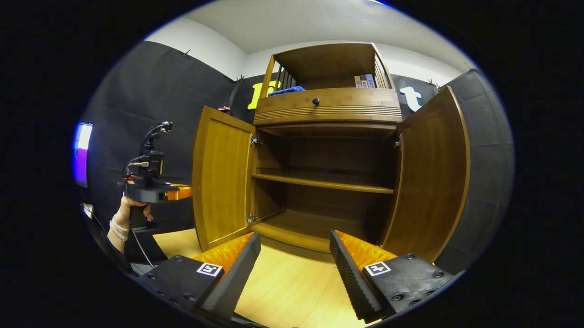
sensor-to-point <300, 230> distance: 0.62 m.
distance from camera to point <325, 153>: 0.77 m.
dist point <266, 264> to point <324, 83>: 1.20 m.
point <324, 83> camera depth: 0.86 m.
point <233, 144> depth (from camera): 0.49 m.
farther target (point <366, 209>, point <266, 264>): Point <366, 209>.
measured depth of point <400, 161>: 0.34 m.
